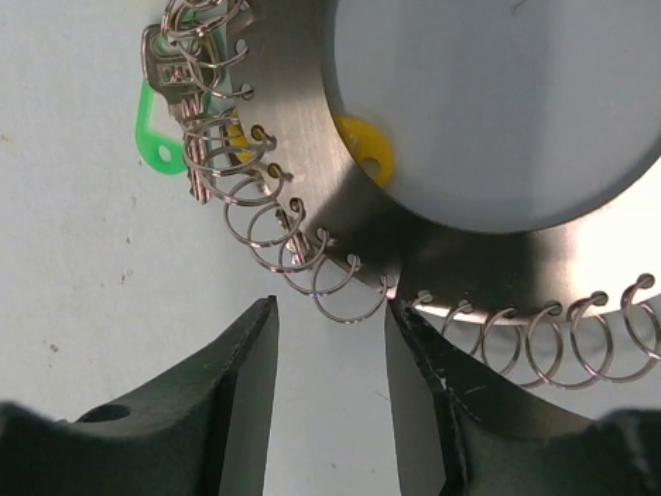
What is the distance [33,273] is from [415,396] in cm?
18.6

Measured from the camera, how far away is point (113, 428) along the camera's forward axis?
0.213ft

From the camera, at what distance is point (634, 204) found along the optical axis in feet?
0.430

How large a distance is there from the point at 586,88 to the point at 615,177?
0.075 feet

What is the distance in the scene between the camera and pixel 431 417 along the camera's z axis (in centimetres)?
7.7

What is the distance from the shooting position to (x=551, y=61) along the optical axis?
0.131m

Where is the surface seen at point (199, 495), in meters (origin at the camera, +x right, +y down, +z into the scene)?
(-0.016, 0.030, 0.066)

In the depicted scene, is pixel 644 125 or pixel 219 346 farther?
pixel 644 125

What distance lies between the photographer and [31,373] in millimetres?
243

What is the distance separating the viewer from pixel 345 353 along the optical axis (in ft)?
0.593

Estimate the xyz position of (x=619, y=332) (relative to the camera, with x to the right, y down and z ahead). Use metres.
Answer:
(0.077, 0.023, 0.146)

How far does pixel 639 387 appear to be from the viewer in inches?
5.90

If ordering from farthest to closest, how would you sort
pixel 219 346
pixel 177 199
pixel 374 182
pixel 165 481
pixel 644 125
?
1. pixel 177 199
2. pixel 374 182
3. pixel 644 125
4. pixel 219 346
5. pixel 165 481

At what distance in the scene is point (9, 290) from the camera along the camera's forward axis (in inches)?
9.06

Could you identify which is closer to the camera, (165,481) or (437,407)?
(165,481)

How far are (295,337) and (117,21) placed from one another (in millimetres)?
114

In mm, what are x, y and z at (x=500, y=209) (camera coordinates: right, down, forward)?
(45, -10, 146)

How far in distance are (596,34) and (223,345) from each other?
10.8cm

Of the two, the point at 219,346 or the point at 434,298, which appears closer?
the point at 219,346

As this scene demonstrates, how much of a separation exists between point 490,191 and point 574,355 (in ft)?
0.171

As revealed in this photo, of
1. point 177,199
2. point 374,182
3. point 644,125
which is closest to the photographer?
point 644,125

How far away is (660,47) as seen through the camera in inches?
4.81

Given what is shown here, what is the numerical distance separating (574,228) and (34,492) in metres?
0.132
